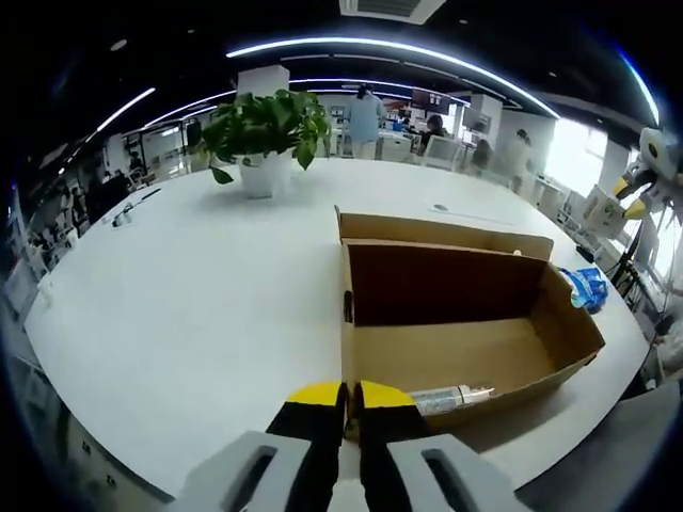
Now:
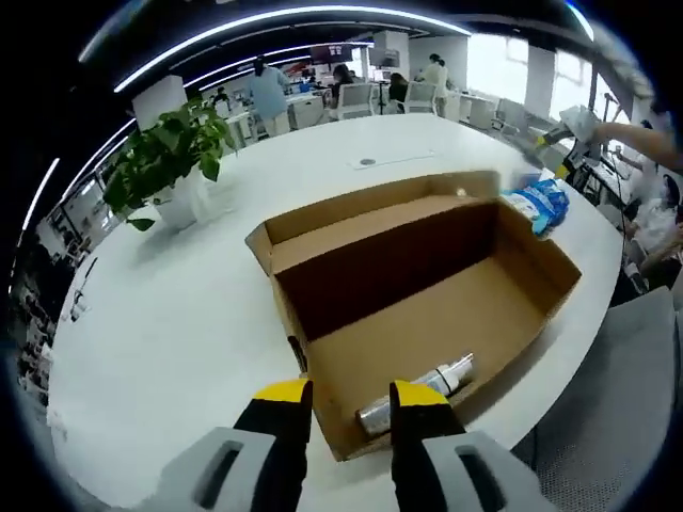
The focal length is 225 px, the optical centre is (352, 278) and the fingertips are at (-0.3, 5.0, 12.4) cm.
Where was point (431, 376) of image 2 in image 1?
[451, 391]
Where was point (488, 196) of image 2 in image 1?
[539, 258]
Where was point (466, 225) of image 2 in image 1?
[516, 275]
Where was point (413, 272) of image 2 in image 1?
[458, 301]
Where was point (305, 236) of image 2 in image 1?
[374, 239]
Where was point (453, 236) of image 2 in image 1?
[501, 281]
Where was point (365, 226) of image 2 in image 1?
[432, 244]
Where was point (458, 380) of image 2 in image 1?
[474, 401]
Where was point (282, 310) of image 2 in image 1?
[348, 272]
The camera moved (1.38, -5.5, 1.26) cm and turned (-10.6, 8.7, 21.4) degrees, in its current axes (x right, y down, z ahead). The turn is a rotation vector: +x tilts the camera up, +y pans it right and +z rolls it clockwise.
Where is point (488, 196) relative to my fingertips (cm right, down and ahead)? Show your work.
Match in image 1: (539, 258)
Lens distortion: too large to triangulate
Depth ≈ 23.9 cm
Right of the camera ≈ 17.6 cm
Down from the camera ≈ -10.6 cm
Offset = (right, down, depth) − fingertips = (17.6, -10.6, 23.9) − (-0.3, 5.0, 12.4) = (17.9, -15.6, 11.5) cm
Between the fingers? no
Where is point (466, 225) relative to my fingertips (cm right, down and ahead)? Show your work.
Match in image 1: (516, 275)
Lens distortion: too large to triangulate
Depth ≈ 24.7 cm
Right of the camera ≈ 14.2 cm
Down from the camera ≈ -6.5 cm
Offset = (right, down, depth) − fingertips = (14.2, -6.5, 24.7) − (-0.3, 5.0, 12.4) = (14.5, -11.5, 12.3) cm
Between the fingers? no
